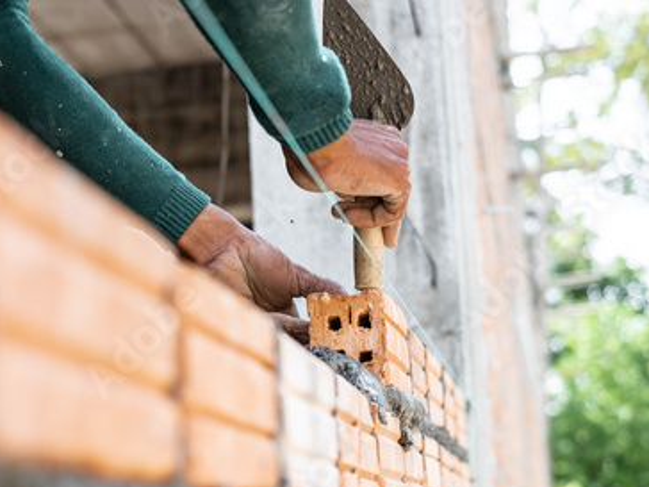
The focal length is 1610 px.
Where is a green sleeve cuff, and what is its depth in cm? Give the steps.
Position in the image: (325, 132)
Edge pixels: (302, 148), (350, 116)
Apparent size = √((350 - 302)² + (148 - 116)²) = 58 px
Real size ≈ 6.5 cm
Distance from the camera = focal length × real size / apparent size = 1610 × 6.5 / 58 = 180.4 cm
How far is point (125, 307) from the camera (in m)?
1.286
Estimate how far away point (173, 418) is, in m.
1.342
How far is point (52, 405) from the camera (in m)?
1.197
